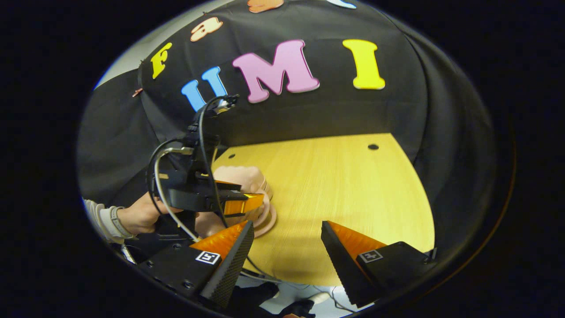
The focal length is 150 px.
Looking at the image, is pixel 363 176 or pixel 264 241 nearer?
pixel 264 241

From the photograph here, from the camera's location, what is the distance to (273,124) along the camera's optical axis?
0.77 meters

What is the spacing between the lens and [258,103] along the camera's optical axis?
680mm

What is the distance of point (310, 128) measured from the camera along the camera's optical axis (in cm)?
73.9

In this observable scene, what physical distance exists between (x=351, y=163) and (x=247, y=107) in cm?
61.9

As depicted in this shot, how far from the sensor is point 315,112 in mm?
656

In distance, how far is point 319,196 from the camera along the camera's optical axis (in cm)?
45.5

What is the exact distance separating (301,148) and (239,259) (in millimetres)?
702

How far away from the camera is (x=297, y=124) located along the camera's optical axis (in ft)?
2.43

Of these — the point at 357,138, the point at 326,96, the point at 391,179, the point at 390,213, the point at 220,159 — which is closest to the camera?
the point at 390,213

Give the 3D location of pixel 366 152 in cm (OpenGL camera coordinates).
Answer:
(37.3, 5.2, -56.1)

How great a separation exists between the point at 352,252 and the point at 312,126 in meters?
0.72

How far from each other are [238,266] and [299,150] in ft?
2.26

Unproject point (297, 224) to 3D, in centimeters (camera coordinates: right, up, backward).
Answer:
(4.2, -21.0, -38.8)

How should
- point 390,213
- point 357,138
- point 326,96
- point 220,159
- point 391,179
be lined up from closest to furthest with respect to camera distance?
1. point 390,213
2. point 391,179
3. point 326,96
4. point 357,138
5. point 220,159

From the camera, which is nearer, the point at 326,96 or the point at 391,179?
the point at 391,179

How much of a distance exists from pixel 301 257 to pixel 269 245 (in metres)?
0.10

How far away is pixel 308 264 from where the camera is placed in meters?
0.27

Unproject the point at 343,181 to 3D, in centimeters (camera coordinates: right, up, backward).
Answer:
(21.5, -7.8, -47.5)

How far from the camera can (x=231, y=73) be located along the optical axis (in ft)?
1.82

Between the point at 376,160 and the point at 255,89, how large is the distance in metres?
0.68

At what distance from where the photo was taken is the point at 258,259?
0.31 metres

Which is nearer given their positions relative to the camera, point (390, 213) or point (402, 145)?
point (390, 213)
